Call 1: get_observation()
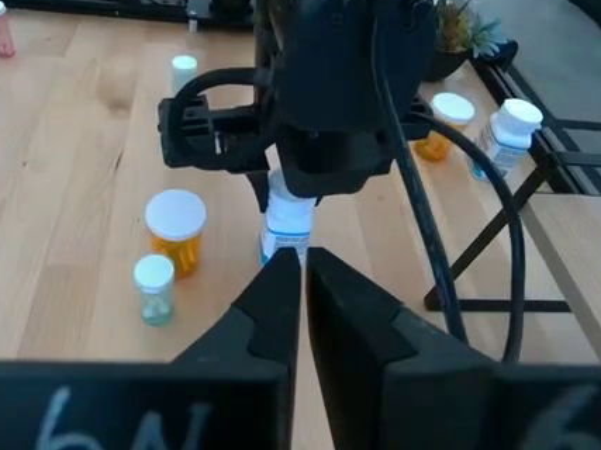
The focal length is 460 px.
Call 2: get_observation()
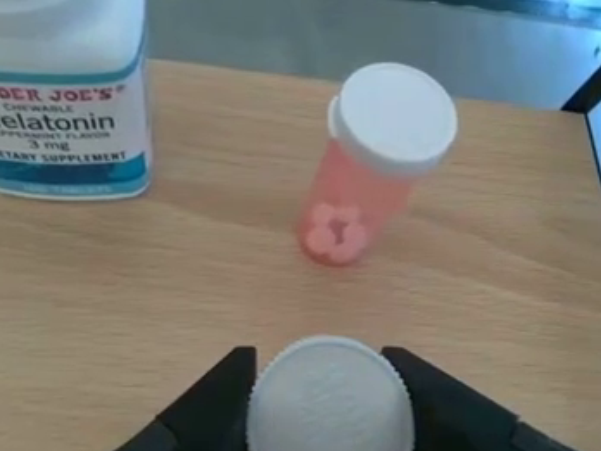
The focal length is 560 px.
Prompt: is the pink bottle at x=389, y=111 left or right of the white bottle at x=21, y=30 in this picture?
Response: right

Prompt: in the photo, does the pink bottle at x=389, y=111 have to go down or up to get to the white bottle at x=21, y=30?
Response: up

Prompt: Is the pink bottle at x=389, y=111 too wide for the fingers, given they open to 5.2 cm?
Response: no

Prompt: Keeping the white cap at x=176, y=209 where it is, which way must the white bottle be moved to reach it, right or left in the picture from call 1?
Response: left

